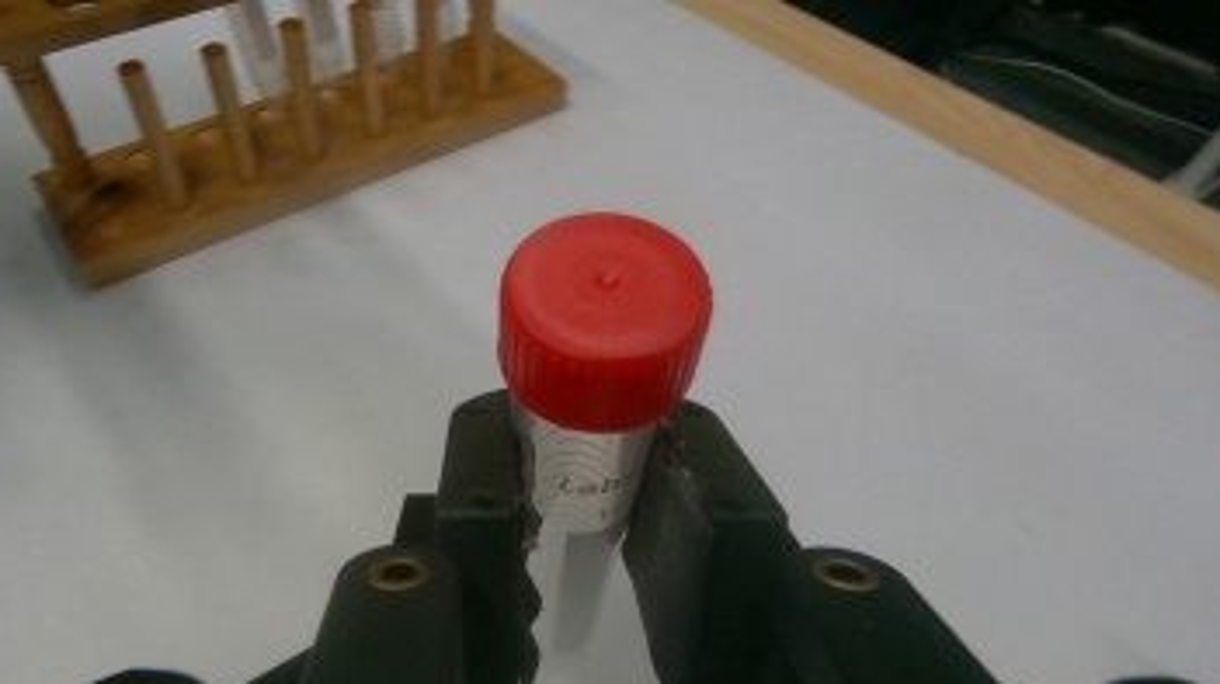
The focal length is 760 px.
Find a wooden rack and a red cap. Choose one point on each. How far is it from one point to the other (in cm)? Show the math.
Wooden rack: pixel (210, 178), depth ≈ 31.8 cm
Red cap: pixel (603, 293), depth ≈ 7.6 cm
Gap in the image plane ≈ 16.0 cm
Depth gap = 31.8 − 7.6 = 24.2 cm
Distance = √(gap in the image plane² + depth gap²) = √(16.0² + 24.2²) = 29.0 cm
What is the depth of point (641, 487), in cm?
9.5
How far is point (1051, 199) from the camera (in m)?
0.379
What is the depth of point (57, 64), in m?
0.398
